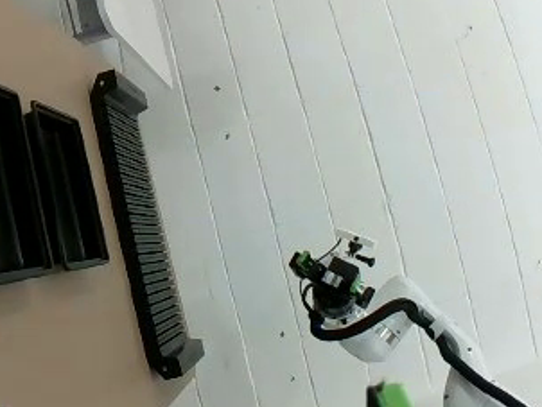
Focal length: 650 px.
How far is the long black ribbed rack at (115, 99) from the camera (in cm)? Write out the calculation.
Real span ≈ 46.8 cm
Edges: (110, 73), (179, 375)
Span in pixels = √((179 − 110)² + (375 − 73)²) = 310 px
Depth = focal length × real span ÷ span in pixels = 650 × 46.8 ÷ 310 = 98.1 cm
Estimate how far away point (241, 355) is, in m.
2.10
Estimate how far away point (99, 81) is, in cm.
96.1
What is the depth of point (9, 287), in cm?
58.5
